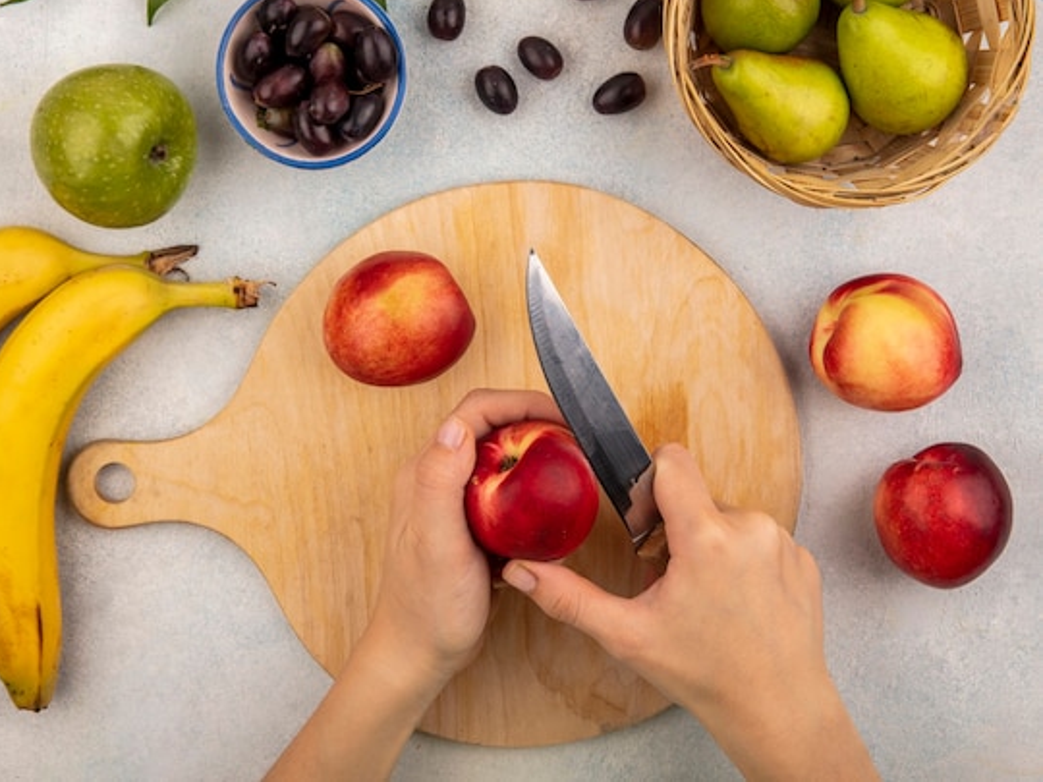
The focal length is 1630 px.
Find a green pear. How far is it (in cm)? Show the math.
Pixel: (899, 66)
Edges: (845, 8), (949, 114)
Size in pixels = sqrt((949 - 845)^2 + (114 - 8)^2) = 148 px
Physical size ≈ 6.6 cm
Depth = focal length * physical size / size in pixels = 1630 * 6.6 / 148 = 72.7 cm
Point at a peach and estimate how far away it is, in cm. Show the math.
Pixel: (396, 319)
Edges: (323, 333), (470, 306)
Size in pixels = sqrt((470 - 323)^2 + (333 - 306)^2) = 149 px
Physical size ≈ 6.7 cm
Depth = focal length * physical size / size in pixels = 1630 * 6.7 / 149 = 73.3 cm
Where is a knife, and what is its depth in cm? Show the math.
Pixel: (590, 408)
Edges: (532, 250), (648, 535)
Size in pixels = sqrt((648 - 532)^2 + (535 - 250)^2) = 308 px
Physical size ≈ 13.3 cm
Depth = focal length * physical size / size in pixels = 1630 * 13.3 / 308 = 70.4 cm
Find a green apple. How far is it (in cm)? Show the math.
Pixel: (114, 143)
Edges: (37, 107), (186, 180)
Size in pixels = sqrt((186 - 37)^2 + (180 - 107)^2) = 166 px
Physical size ≈ 7.5 cm
Depth = focal length * physical size / size in pixels = 1630 * 7.5 / 166 = 73.6 cm
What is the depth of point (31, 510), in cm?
76.3
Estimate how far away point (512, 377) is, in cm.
77.3
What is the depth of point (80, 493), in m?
0.782
